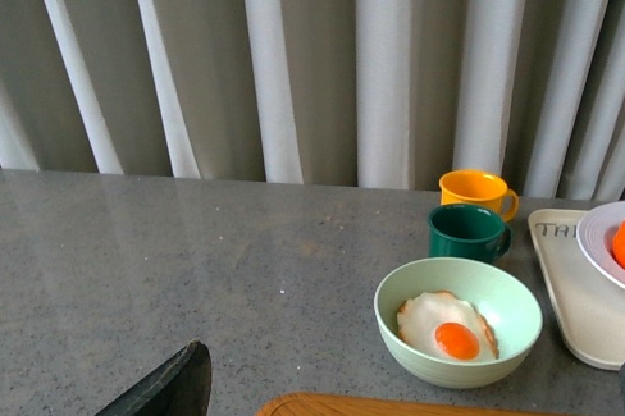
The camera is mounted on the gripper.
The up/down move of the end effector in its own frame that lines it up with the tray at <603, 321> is 22.2 cm down.
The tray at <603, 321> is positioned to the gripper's right.
